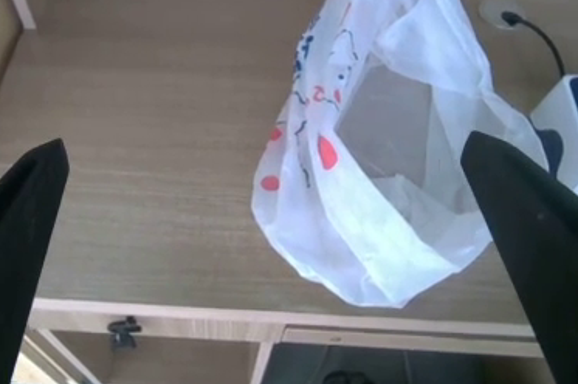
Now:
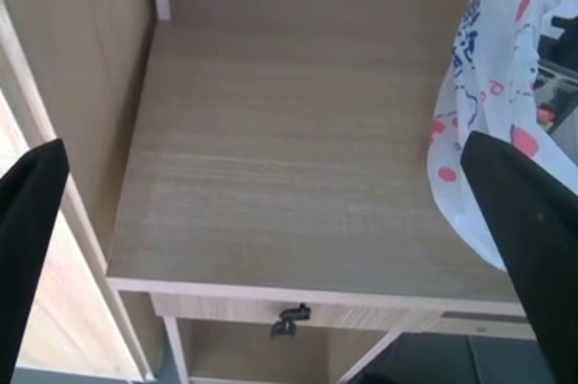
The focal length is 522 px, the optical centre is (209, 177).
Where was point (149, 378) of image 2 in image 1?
out of view
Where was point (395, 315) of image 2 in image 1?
[241, 327]
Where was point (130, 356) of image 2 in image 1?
[37, 365]
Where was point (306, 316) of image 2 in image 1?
[136, 328]
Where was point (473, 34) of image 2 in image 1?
[309, 39]
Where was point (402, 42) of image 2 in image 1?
[268, 47]
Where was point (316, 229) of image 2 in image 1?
[141, 241]
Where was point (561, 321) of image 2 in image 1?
on the gripper
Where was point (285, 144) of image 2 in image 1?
[127, 154]
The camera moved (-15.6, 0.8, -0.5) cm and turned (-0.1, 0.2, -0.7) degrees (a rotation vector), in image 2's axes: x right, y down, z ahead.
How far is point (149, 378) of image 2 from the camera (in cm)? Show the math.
In image 1: out of view, so can't triangulate
Depth by eye: about 101.0 cm
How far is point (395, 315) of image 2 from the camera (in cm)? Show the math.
In image 1: (241, 327)
Lens distortion: small
Corrected for the turn = (241, 327) rotated by (0.1, -0.2, 0.7) degrees = (237, 326)
Shift in x = 237 - 395 = -158 px
Pixels from centre = 237 - 209 = 28 px
Depth = (focal length * move right - pixels from centre * move ahead) / shift = (522 * (-15.6) - 28 * (-0.5)) / (-158) = (-8143.2 - (-14)) / (-158) = -8129.2 / (-158) = 51.5 cm
